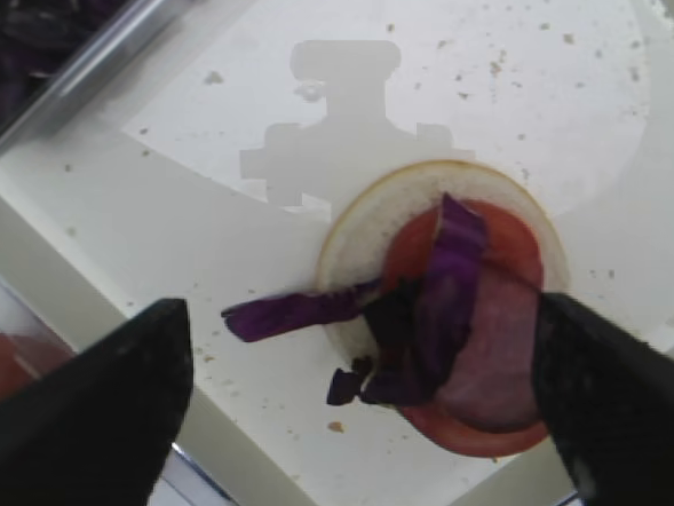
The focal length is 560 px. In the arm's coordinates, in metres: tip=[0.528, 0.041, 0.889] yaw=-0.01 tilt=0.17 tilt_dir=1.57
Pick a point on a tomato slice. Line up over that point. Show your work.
Tomato slice: pixel (512, 250)
Spot straight below the gripper: (360, 234)
Offset right in the image ~ 0.053 m
Offset up in the image ~ -0.003 m
Image right, in the arm's axes = (cos(yaw), sin(yaw)) = (cos(-0.01), sin(-0.01)) = (1.000, -0.010)
Image up, in the arm's axes = (-sin(yaw), cos(yaw)) = (0.010, 1.000)
Move = offset right * image right + offset up * image up = 0.053 * (1.000, -0.010) + (-0.003) * (0.010, 1.000) = (0.053, -0.004) m
Target = tip + move = (0.528, 0.041) + (0.053, -0.004) = (0.581, 0.037) m
Distance to move = sqrt(0.053**2 + (-0.004)**2) = 0.053 m
Lined up to begin with (within 0.02 m)? 0.053 >= 0.02, so no
